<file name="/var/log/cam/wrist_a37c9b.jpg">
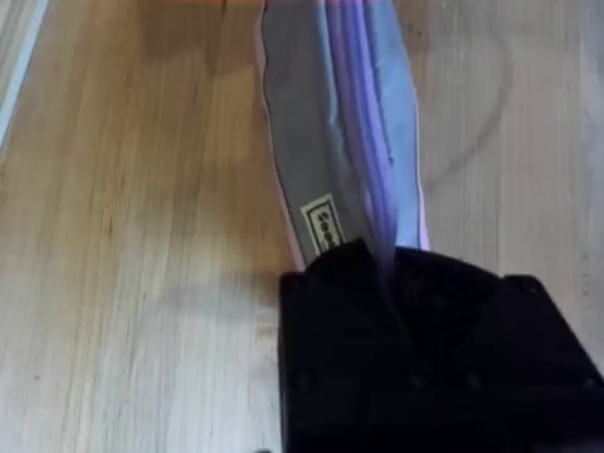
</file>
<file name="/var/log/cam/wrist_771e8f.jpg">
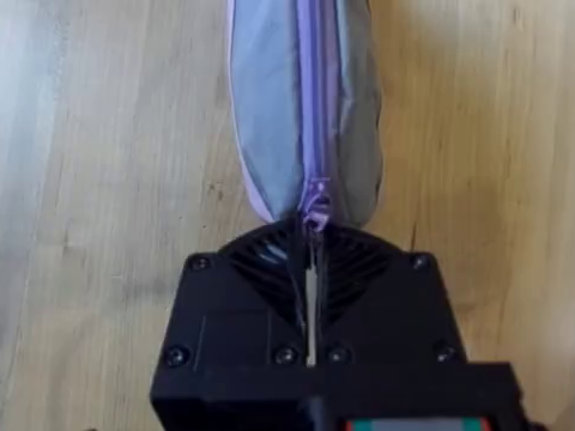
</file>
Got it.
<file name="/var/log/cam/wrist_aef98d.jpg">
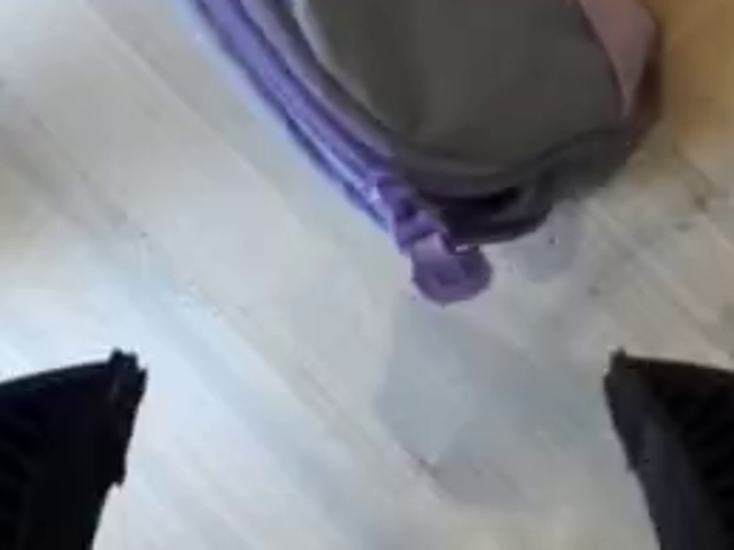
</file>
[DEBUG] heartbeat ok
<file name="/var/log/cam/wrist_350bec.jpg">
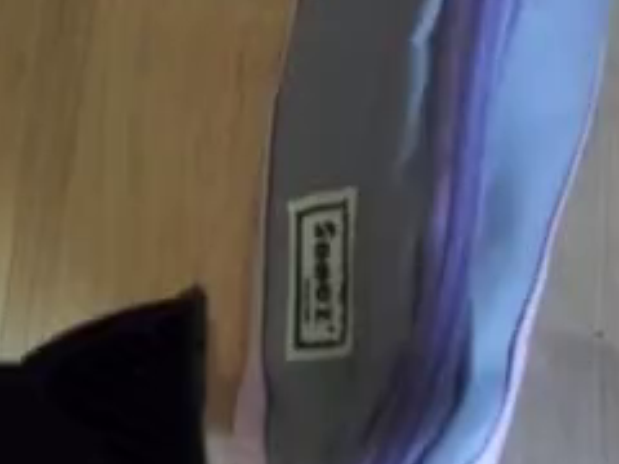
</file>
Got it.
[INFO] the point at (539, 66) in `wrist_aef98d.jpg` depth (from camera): 9.4 inches
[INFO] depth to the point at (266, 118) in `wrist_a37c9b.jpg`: 11.7 inches
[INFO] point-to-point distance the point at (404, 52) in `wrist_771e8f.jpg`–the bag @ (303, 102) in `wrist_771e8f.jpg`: 5.3 inches
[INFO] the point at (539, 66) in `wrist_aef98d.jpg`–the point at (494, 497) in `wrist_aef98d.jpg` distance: 5.3 inches
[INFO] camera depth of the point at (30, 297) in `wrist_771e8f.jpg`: 10.5 inches
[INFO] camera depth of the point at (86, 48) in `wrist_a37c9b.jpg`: 12.3 inches
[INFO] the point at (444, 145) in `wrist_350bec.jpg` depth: 7.6 inches
